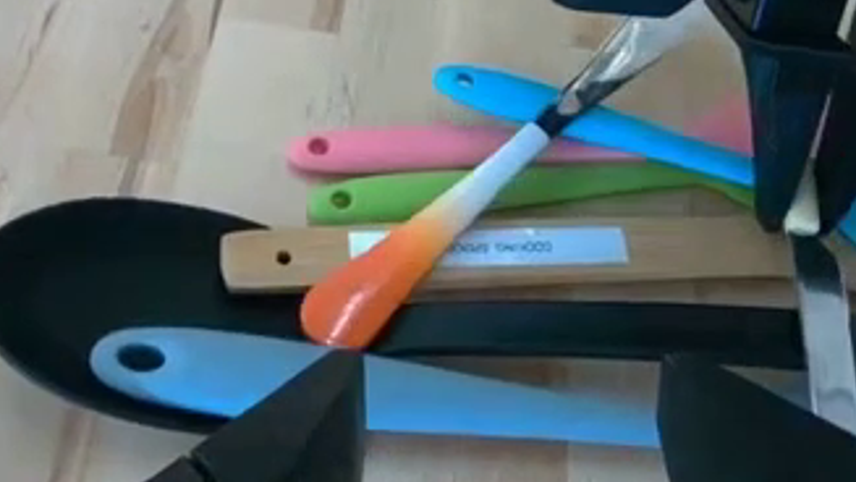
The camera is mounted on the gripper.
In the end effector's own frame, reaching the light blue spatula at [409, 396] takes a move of 1.9 cm left, 7.1 cm down and 11.8 cm forward.
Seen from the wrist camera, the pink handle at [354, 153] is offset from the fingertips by 4.0 cm left.
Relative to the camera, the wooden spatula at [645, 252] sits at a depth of 28.3 cm.
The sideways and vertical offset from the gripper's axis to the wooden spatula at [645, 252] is 5.8 cm right and 4.6 cm down.
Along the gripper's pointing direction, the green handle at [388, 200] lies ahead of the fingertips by 17.3 cm.
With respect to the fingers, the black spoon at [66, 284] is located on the left.
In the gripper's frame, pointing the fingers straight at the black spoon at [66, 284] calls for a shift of 11.3 cm left and 3.5 cm down.
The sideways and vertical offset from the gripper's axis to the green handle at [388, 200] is 2.7 cm left and 2.9 cm down.
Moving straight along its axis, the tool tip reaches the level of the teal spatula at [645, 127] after 19.8 cm.
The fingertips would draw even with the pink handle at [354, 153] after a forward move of 18.5 cm.
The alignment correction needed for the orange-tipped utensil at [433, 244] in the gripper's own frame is 1.3 cm left and 3.7 cm down.
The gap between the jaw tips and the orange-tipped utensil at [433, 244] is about 15.7 cm.
